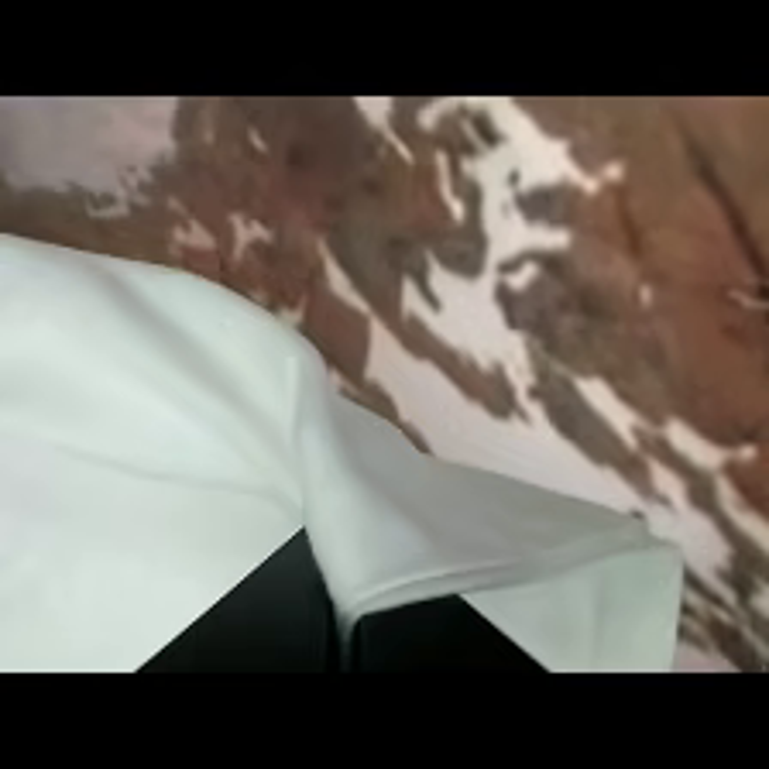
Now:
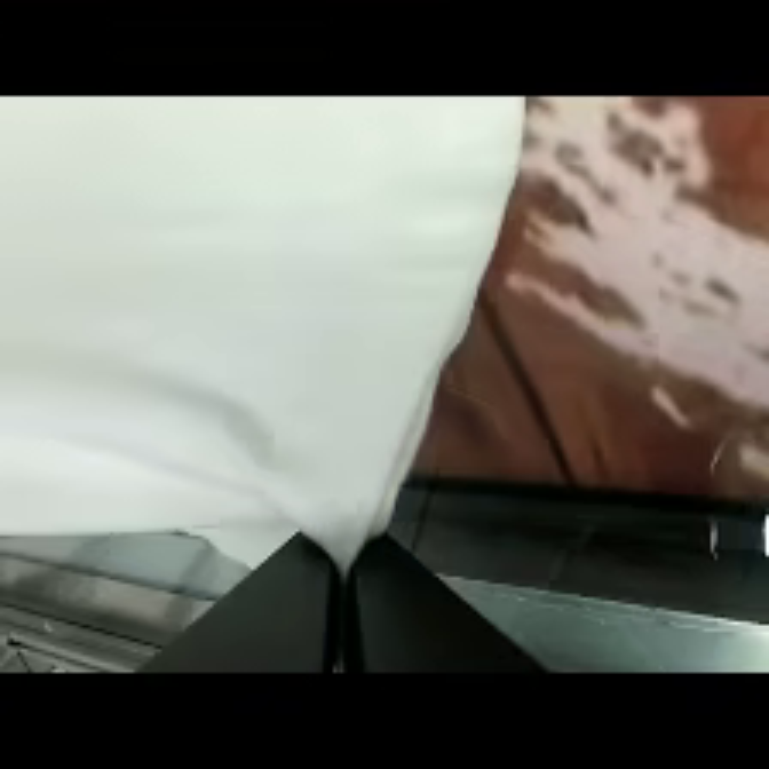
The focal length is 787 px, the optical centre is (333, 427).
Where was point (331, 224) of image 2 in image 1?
out of view
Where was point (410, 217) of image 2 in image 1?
out of view
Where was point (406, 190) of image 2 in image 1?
out of view
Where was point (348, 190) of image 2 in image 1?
out of view
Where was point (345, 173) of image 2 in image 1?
out of view
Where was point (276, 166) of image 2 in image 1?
out of view
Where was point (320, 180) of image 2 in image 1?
out of view
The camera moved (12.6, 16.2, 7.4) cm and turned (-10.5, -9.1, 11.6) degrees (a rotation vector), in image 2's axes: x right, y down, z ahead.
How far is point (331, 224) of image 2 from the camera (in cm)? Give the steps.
In image 1: out of view, so can't triangulate
Depth ≈ 23.8 cm
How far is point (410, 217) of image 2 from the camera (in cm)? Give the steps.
In image 1: out of view, so can't triangulate
Depth ≈ 22.9 cm
